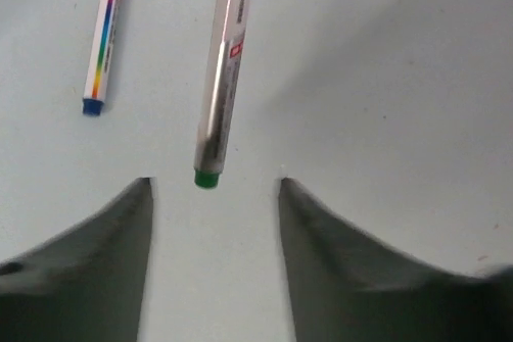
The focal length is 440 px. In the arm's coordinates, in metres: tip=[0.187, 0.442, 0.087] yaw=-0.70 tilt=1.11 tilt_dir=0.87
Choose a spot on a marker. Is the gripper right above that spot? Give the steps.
Marker: at (95, 80)
Spot straight below the gripper: (217, 204)
Gap right in the image ≈ -0.060 m
Gap up in the image ≈ 0.059 m
Image right, in the arm's axes = (cos(yaw), sin(yaw)) = (cos(-0.70), sin(-0.70)) = (0.765, -0.644)
Image up, in the arm's axes = (-sin(yaw), cos(yaw)) = (0.644, 0.765)
Move = gap right · image right + gap up · image up = -0.060 · (0.765, -0.644) + 0.059 · (0.644, 0.765) = (-0.008, 0.084) m
New position = tip + move = (0.187, 0.442) + (-0.008, 0.084) = (0.179, 0.526) m
Length of the move = √((-0.008)² + 0.084²) = 0.084 m
Lined up (within 0.02 m)? 0.084 ≥ 0.02, so no
